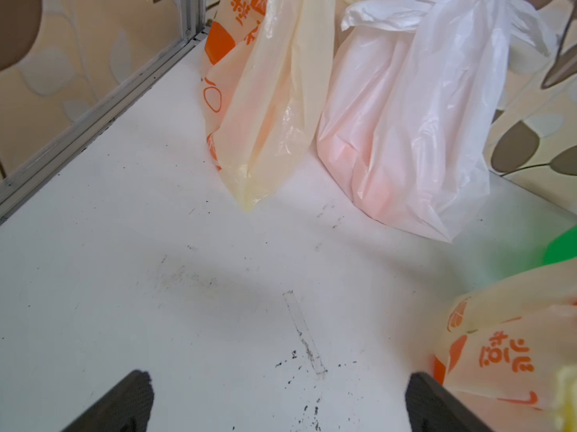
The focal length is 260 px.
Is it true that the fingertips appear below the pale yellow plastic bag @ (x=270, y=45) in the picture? yes
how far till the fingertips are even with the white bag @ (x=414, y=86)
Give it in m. 0.261
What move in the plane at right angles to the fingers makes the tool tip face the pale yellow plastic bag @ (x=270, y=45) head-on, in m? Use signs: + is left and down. (0.010, -0.125)
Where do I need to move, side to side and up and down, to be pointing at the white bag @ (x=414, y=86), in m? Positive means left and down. (-0.145, -0.095)
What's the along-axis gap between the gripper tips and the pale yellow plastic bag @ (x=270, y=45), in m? 0.225
